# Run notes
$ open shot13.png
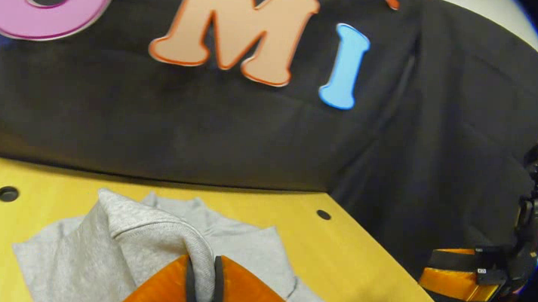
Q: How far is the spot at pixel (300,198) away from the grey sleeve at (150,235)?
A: about 60.4cm
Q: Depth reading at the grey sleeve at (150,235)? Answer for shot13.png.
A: about 13.1cm
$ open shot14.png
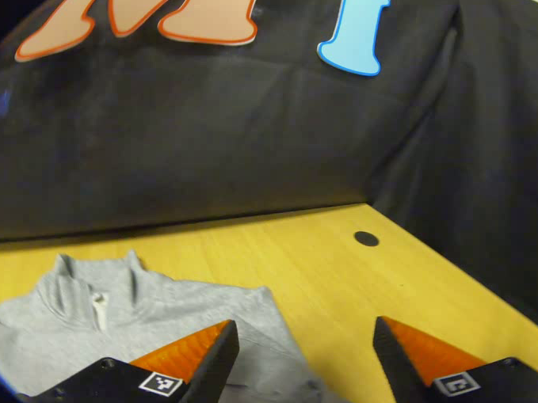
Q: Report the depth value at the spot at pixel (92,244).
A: about 29.2cm
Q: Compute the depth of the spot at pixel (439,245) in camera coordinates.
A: about 52.1cm
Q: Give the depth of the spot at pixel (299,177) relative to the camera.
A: about 39.6cm
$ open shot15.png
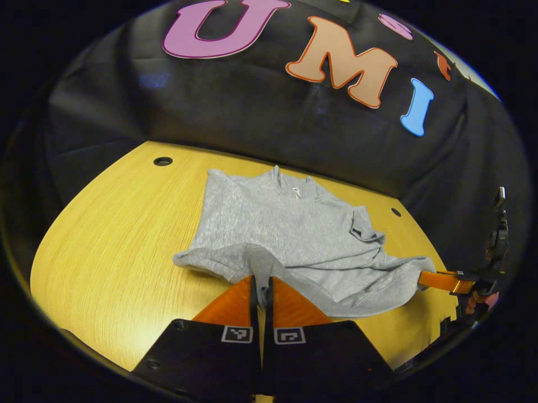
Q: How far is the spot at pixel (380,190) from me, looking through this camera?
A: about 59.4cm
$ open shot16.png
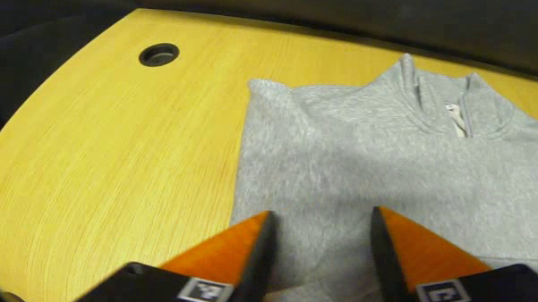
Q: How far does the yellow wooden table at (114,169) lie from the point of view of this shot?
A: about 20.5cm
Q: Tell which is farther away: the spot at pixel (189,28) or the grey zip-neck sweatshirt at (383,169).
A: the spot at pixel (189,28)
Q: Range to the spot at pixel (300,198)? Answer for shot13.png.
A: about 70.2cm
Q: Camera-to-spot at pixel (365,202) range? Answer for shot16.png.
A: about 18.1cm
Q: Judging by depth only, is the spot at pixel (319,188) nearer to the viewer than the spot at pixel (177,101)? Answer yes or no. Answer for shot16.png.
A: yes
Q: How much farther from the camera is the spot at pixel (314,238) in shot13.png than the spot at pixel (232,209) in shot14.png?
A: 15.8cm
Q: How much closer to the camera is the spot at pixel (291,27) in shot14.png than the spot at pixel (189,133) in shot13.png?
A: 19.5cm
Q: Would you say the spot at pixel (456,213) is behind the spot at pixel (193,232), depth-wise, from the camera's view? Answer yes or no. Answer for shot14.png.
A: yes
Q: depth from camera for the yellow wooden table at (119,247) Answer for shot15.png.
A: about 18.4cm
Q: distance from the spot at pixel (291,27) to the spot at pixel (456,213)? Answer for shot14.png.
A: about 55.5cm
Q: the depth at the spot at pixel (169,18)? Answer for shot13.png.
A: about 33.4cm
